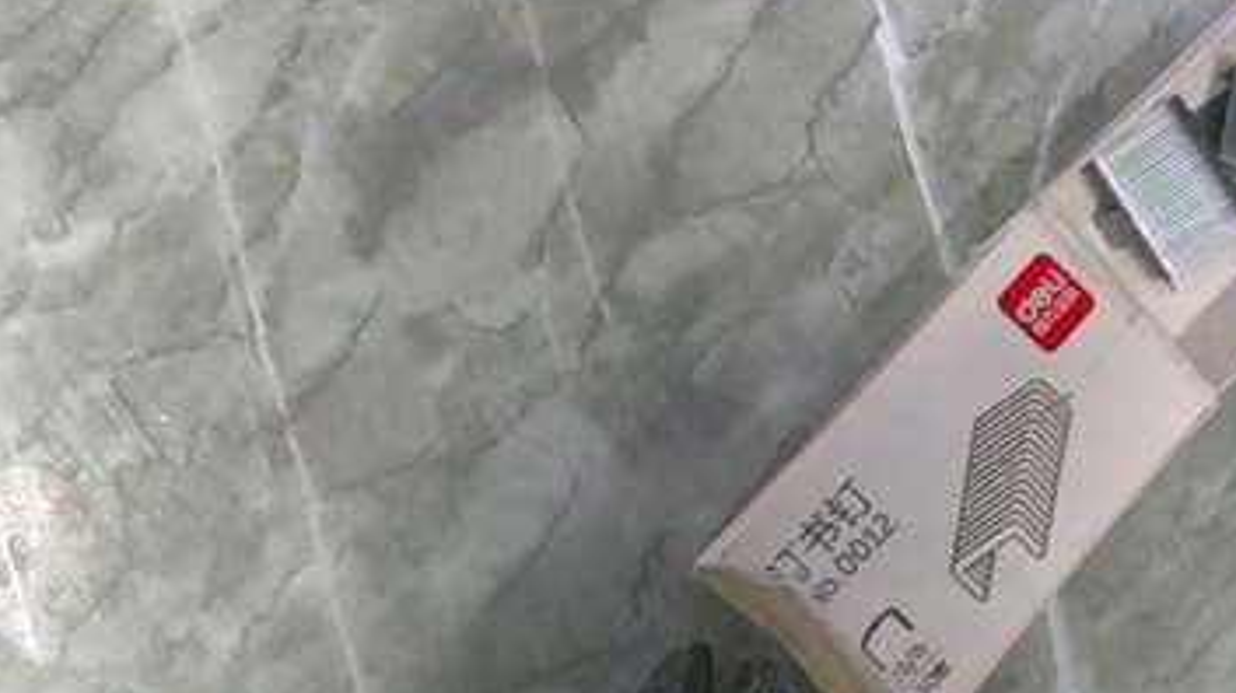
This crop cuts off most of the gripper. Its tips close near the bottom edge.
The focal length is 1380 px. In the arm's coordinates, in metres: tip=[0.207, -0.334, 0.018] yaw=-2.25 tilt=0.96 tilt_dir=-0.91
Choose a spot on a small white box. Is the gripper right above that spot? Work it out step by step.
Small white box: at (929, 523)
Where the gripper would land: (707, 682)
Error right in the picture ≈ 0.019 m
Error up in the picture ≈ 0.018 m
Picture right, in the arm's axes = (cos(yaw), sin(yaw)) = (cos(-2.25), sin(-2.25)) = (-0.628, -0.778)
Picture up, in the arm's axes = (-sin(yaw), cos(yaw)) = (0.778, -0.628)
Move = error right · picture right + error up · picture up = 0.019 · (-0.628, -0.778) + 0.018 · (0.778, -0.628) = (0.002, -0.026) m
Goal = tip + move = (0.207, -0.334) + (0.002, -0.026) = (0.209, -0.360) m
Length of the move = √(0.002² + (-0.026)²) = 0.026 m
Lined up (within 0.02 m)? 0.026 ≥ 0.02, so no
